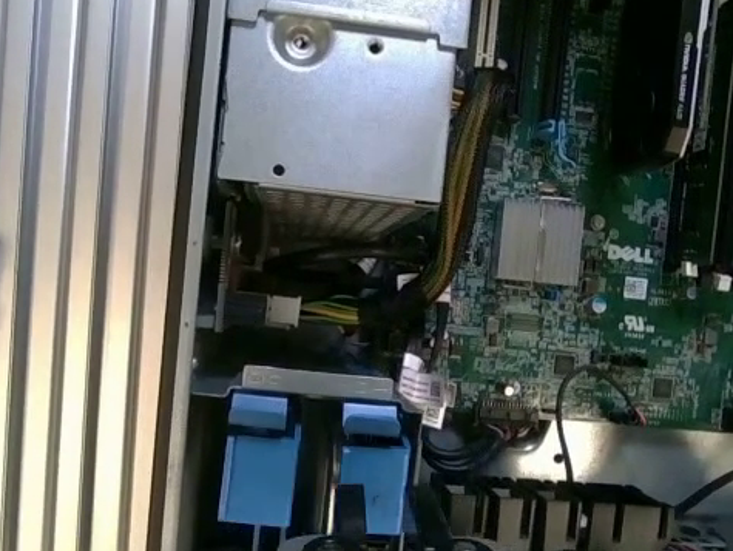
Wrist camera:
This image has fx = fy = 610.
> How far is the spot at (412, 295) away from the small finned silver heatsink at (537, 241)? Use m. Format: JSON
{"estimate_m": 0.102}
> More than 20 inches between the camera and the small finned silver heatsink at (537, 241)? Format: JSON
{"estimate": false}
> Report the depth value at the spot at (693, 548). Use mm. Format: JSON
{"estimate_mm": 320}
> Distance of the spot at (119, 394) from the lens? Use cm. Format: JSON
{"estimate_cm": 32.6}
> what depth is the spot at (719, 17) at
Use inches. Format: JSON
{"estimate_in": 12.9}
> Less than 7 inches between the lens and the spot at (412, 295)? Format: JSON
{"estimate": false}
